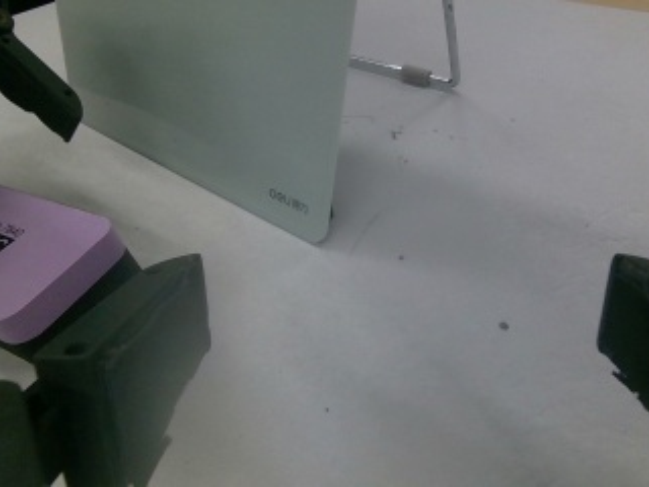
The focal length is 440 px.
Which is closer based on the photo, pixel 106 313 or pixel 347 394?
pixel 106 313

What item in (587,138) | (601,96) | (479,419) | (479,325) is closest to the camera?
(479,419)

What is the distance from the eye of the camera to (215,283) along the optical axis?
0.18 metres

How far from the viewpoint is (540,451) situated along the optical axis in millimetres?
114

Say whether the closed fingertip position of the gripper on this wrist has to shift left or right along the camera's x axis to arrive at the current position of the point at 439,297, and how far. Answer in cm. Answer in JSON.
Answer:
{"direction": "right", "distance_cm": 2.3}

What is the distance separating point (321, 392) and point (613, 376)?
88 millimetres

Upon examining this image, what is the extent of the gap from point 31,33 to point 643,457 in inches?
21.08

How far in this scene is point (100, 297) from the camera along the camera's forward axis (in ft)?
0.54

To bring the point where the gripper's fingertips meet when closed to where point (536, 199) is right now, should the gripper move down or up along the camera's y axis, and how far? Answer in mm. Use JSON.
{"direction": "up", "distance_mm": 25}

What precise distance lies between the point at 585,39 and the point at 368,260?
0.24 meters

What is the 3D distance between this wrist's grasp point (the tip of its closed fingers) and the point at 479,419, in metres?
0.05

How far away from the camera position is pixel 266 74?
0.17 metres

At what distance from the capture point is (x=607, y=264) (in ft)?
0.51

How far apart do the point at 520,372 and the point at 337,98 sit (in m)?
0.11

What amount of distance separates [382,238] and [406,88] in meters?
0.13

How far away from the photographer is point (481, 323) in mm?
145

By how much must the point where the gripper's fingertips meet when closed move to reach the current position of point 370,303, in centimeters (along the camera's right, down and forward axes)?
(-0.2, 1.5, 4.7)

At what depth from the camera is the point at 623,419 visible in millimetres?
116

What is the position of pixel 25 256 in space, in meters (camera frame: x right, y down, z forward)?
(-0.103, 0.005, 0.160)

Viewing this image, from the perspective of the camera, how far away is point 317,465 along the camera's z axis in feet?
0.40

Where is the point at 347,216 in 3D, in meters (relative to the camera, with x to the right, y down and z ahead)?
(0.011, -0.012, 0.193)

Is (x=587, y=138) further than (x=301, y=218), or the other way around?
(x=587, y=138)

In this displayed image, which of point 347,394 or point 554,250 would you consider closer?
point 347,394

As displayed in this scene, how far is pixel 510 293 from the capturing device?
5.98 inches

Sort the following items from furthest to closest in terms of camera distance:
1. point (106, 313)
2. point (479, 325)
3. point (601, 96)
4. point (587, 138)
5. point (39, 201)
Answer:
point (601, 96), point (587, 138), point (39, 201), point (479, 325), point (106, 313)

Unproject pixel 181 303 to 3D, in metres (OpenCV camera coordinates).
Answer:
(-0.024, 0.010, 0.078)

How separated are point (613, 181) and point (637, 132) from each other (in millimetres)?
45
